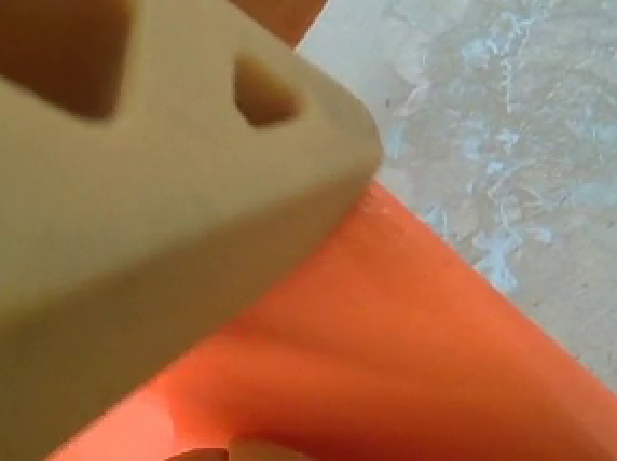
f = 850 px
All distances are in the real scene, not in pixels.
Question: Checking: how far is the point at <600, 330> from the point at <372, 401>?
Answer: Straight line: 6.6 in.

Question: Between the point at <600, 330> and the point at <372, 401>, which is nearer the lens?
Answer: The point at <372, 401> is closest.

Question: Given 20 in, is the point at <581, 235> nearer the camera than that?
Answer: Yes

Question: closest to cam between the point at <285, 378> and the point at <540, 35>?
Answer: Should be the point at <285, 378>.

Question: For the point at <482, 386> and the point at <121, 9>, which is farther from the camera?
Answer: It would be the point at <482, 386>.

Question: Could you tell me how far apart the point at <285, 378> and the point at <540, 35> really are?
Answer: About 8.3 in apart.

Question: distance between the point at <581, 235> and the point at <121, 9>?
Answer: approx 8.4 in

